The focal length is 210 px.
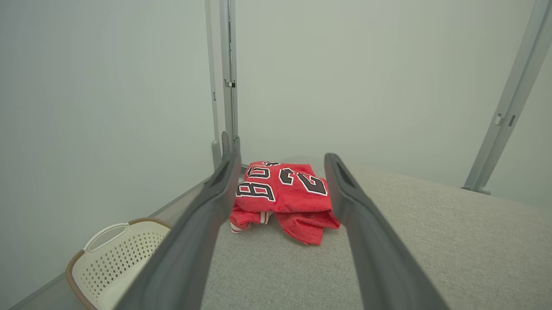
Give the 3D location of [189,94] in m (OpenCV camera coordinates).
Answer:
(-0.317, -0.198, 0.771)

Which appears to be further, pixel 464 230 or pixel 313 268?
pixel 464 230

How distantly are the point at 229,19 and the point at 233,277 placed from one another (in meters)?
0.93

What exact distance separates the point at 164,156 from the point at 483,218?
2.791 feet

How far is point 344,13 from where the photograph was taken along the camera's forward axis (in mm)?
698

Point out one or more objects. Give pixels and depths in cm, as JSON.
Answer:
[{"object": "garment", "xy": [284, 195], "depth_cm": 32.7}, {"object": "basket", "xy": [111, 258], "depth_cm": 56.1}]

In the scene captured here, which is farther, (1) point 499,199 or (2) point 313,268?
(1) point 499,199

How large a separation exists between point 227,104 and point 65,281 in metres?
0.81

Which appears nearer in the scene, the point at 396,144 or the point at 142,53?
the point at 142,53

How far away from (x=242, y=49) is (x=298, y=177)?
742 mm

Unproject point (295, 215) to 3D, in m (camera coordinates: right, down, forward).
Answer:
(0.030, 0.102, 0.318)

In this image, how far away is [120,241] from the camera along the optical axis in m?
0.58

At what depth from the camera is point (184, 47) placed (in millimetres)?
706

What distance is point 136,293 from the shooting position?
0.05m

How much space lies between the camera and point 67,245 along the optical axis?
0.51 meters

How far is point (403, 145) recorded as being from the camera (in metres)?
0.76

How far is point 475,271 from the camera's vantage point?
0.882ft

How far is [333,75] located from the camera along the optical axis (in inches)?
30.76
